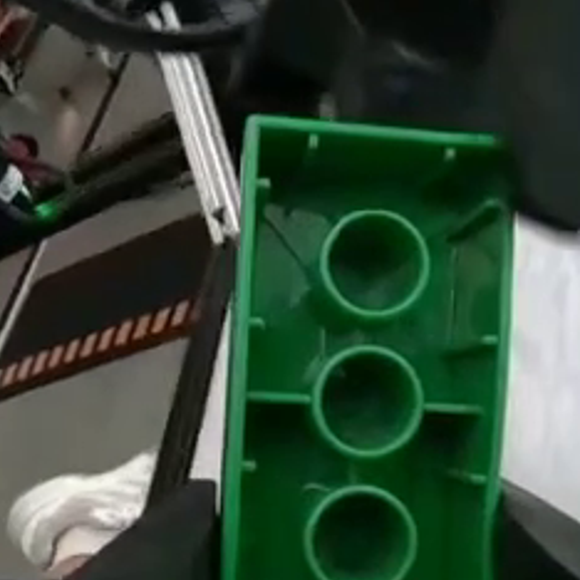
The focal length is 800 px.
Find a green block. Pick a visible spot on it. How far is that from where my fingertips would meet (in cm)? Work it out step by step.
Where the fingertips would meet: at (336, 515), depth ≈ 10.9 cm
Green block: at (368, 370), depth ≈ 10.0 cm
Forward = object depth − fingertip depth = 10.0 − 10.9 = -0.9 cm
Right of the fingertips ≈ 0.3 cm
Down from the fingertips ≈ -2.0 cm
Total distance = √(forward² + right² + down²) = √((-0.9)² + 0.3² + (-2.0)²) = 2.2 cm
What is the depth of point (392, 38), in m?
0.14
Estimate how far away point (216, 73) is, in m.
0.51
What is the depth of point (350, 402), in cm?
10.2
